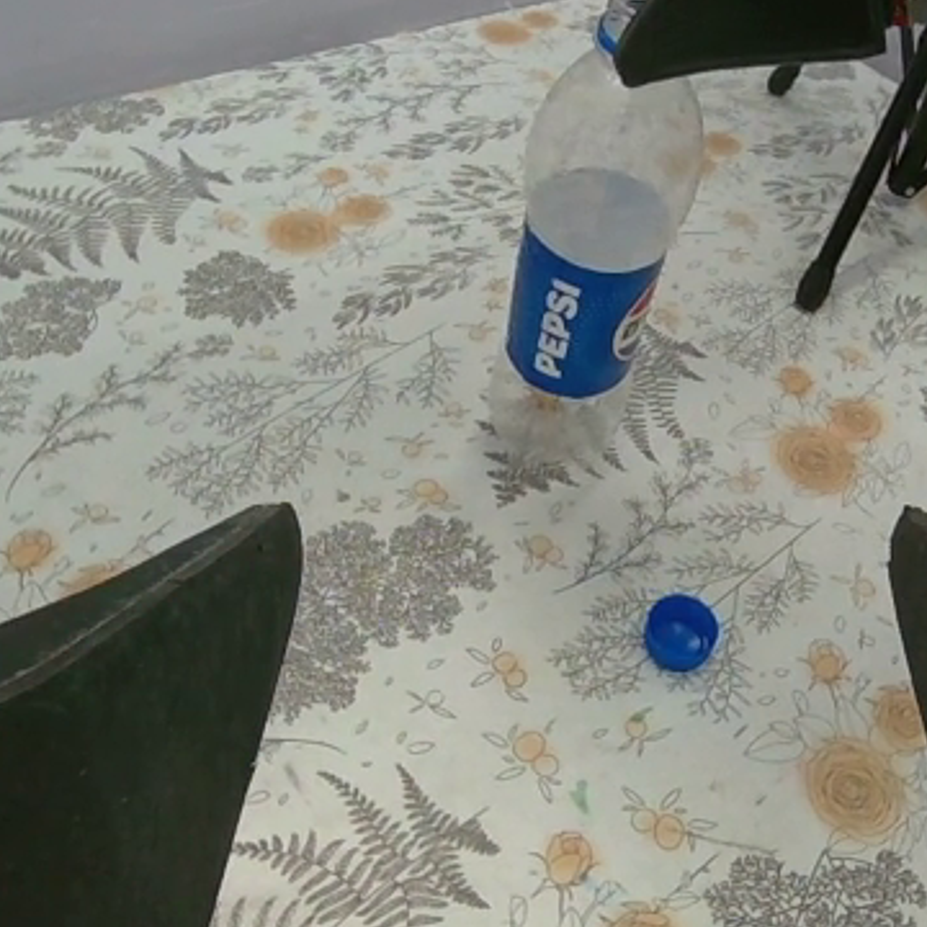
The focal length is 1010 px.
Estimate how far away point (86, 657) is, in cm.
9.1
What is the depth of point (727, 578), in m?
0.455
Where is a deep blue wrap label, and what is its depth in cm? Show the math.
Location: (578, 318)
Edges: (512, 303), (639, 337)
Size in the image = sqrt((639 - 512)**2 + (337 - 303)**2) = 131 px
Real size ~ 5.4 cm
Distance = focal length * real size / size in the image = 1010 * 5.4 / 131 = 41.6 cm
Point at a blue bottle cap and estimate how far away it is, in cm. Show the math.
Location: (681, 634)
Edges: (681, 596), (681, 670)
Size in the image = 670 - 596 = 74 px
Real size ~ 3.1 cm
Distance = focal length * real size / size in the image = 1010 * 3.1 / 74 = 42.3 cm
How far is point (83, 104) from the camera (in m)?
0.635
